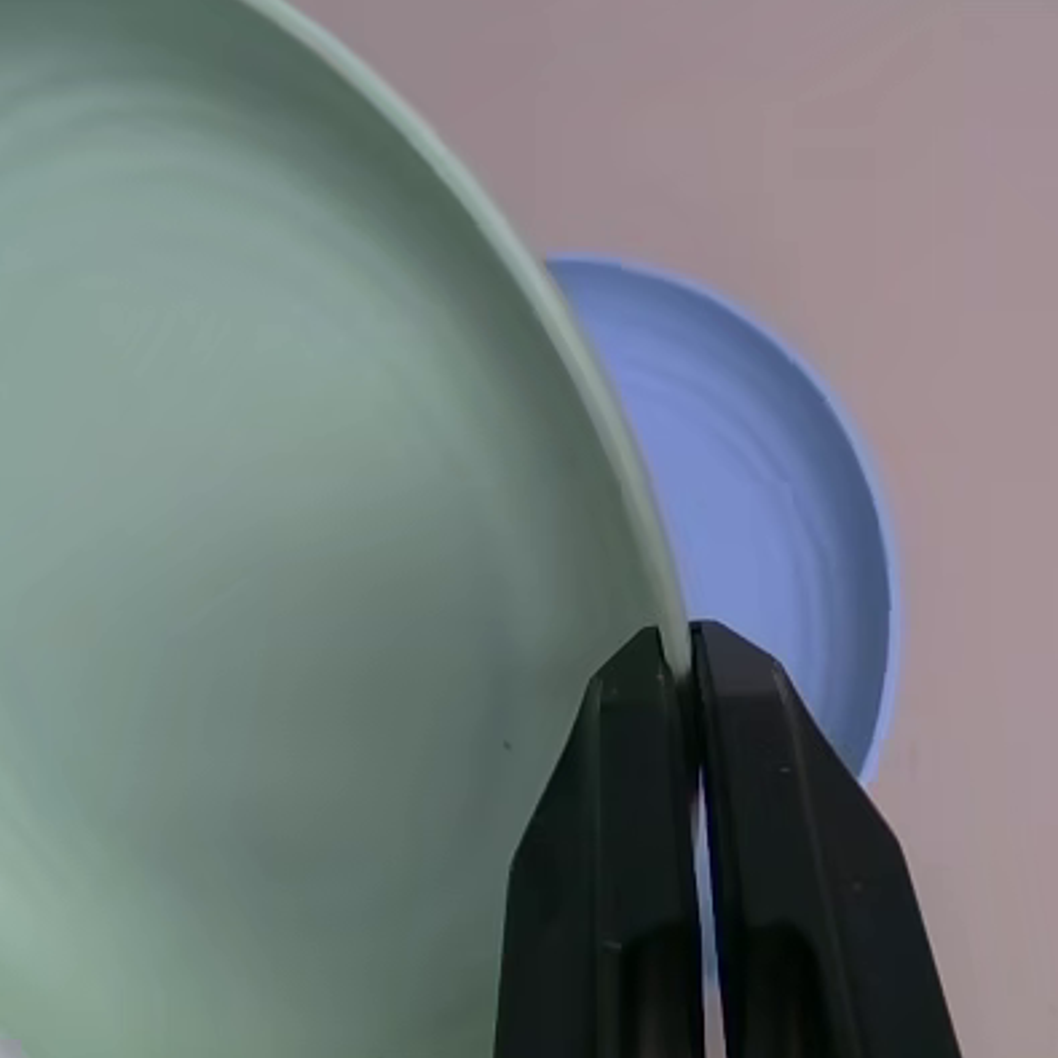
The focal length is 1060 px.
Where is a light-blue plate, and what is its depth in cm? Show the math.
Position in the image: (762, 475)
Endpoints: (675, 278), (875, 769)
Size in the image = √((875 − 675)² + (769 − 278)²) = 530 px
Actual size ≈ 12.4 cm
Distance from the camera = focal length × actual size / size in the image = 1060 × 12.4 / 530 = 24.8 cm
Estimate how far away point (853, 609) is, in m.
0.23
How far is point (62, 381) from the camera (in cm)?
16.2
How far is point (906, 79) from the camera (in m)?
0.29
